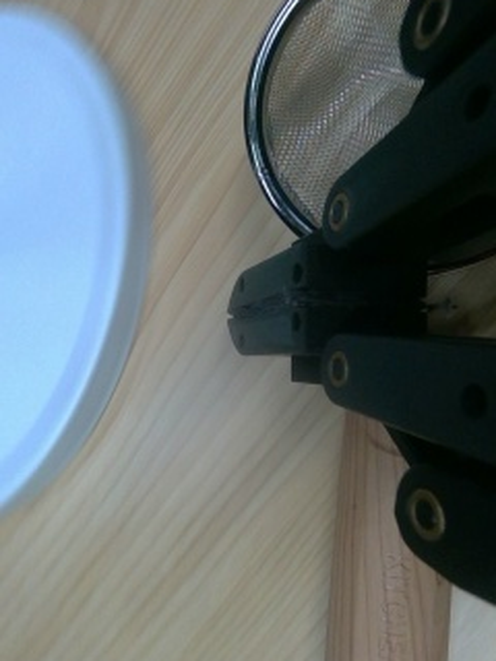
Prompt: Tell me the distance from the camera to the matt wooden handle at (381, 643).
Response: 9.6 centimeters

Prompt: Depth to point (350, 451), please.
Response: 9.6 centimeters

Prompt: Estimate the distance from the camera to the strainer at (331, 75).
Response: 10.6 centimeters

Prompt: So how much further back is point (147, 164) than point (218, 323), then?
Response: 2.0 centimeters

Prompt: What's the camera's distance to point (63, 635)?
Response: 13.4 centimeters

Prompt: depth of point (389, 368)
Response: 6.1 centimeters

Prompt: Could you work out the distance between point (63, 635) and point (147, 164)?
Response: 15.4 centimeters

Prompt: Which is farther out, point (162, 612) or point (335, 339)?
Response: Point (162, 612)

